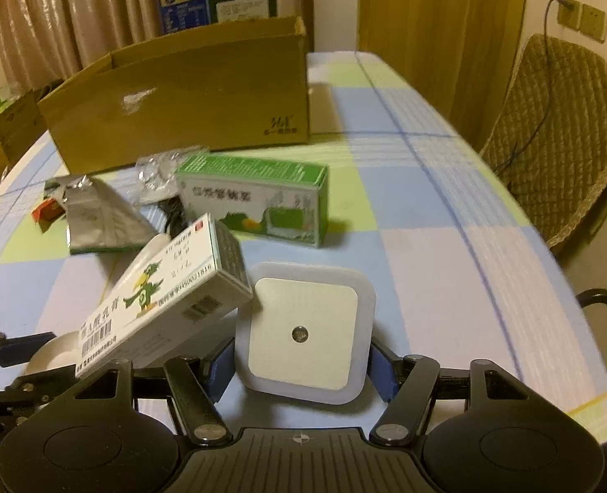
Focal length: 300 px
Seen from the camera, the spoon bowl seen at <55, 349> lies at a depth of 6.4 in.
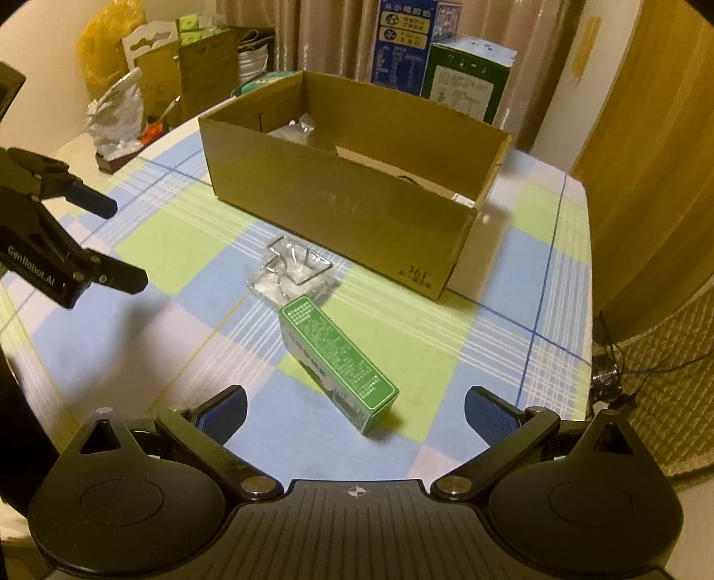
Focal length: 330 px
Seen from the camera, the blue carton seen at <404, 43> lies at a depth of 15.5 in.
